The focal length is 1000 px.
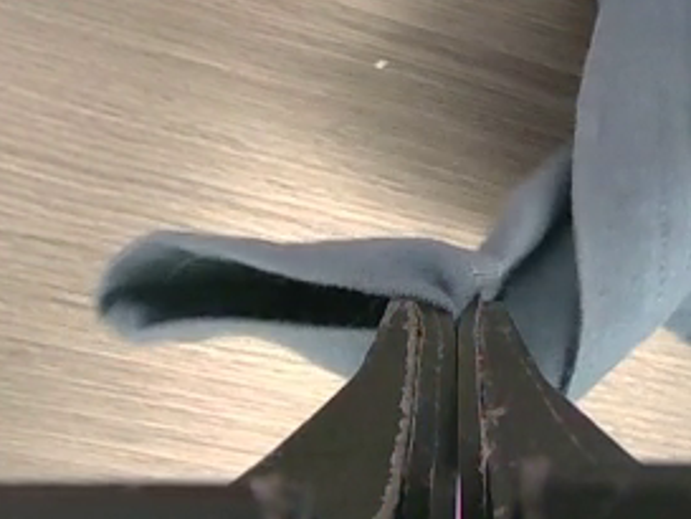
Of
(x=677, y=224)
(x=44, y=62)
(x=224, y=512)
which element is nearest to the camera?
(x=224, y=512)

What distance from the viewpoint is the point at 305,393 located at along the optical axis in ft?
1.120

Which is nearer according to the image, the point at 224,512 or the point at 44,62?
the point at 224,512

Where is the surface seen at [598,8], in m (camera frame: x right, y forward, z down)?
(0.082, 0.311, -0.081)

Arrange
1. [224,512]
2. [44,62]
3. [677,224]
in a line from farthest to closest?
[44,62]
[677,224]
[224,512]

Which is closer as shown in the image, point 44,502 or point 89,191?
point 44,502

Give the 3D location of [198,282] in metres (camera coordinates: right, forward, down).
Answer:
(-0.025, 0.176, 0.004)

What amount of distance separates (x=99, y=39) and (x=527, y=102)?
0.438 feet

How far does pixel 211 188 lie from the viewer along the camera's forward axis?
31.9 cm

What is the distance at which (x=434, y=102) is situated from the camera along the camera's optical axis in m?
0.316

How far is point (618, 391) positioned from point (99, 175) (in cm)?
19.0

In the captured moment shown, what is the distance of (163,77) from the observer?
0.308 meters

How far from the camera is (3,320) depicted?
1.071ft

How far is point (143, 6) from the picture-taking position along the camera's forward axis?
0.302 m

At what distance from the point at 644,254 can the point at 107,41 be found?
0.169 m

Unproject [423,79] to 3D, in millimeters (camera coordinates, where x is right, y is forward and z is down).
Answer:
(25, 314, -57)

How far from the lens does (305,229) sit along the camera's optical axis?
0.325 meters

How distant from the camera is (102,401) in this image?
1.105 ft

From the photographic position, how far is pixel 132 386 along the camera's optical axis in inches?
13.22

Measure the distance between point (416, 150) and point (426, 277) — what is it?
17.4 cm

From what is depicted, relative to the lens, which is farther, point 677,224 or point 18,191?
point 18,191

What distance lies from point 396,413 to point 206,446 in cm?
25.8
